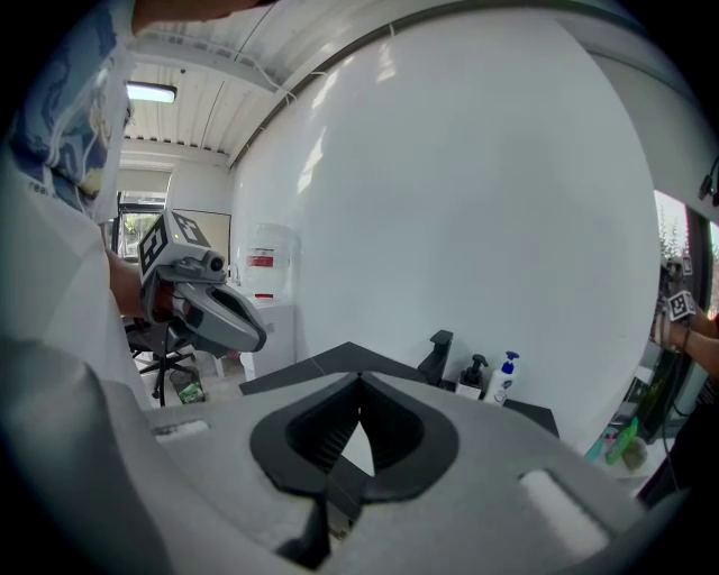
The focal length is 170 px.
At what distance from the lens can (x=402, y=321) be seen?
1.909ft

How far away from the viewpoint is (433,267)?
507mm

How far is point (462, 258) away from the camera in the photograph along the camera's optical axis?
0.450m

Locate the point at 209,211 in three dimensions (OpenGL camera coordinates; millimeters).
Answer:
(-2340, 1201, -1966)

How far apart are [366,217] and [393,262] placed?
0.218 metres

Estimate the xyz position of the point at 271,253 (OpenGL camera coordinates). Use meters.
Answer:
(-0.485, 0.195, -0.844)

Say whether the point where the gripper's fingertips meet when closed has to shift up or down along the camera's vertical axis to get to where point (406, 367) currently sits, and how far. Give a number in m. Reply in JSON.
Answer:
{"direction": "down", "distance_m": 0.223}

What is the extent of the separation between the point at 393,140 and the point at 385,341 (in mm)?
790

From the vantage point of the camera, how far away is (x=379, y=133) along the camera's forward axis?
1.860 feet

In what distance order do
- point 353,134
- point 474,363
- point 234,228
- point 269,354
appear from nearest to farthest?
point 474,363, point 353,134, point 269,354, point 234,228

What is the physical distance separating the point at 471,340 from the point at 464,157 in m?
0.566

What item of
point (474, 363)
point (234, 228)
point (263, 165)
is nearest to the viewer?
point (474, 363)

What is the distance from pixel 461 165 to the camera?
412 millimetres

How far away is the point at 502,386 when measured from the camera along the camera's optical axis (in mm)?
323

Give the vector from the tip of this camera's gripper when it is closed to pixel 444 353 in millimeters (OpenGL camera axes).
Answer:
(232, -120, -311)

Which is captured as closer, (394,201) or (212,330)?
(212,330)

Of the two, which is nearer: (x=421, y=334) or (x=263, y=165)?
(x=421, y=334)

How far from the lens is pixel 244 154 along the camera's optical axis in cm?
179.7

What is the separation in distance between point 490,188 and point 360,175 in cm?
50.1

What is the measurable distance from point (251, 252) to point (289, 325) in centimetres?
47.1

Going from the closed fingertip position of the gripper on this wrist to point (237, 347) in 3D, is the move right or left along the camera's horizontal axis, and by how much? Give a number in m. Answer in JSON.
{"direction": "left", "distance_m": 0.108}

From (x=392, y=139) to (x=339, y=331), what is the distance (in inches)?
33.76

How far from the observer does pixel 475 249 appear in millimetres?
424

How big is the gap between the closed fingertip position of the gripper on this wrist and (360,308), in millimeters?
589

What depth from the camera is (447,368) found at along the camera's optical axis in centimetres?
48.9

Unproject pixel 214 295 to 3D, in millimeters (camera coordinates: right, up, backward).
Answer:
(-168, -8, -159)

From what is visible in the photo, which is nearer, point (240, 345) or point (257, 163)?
point (240, 345)
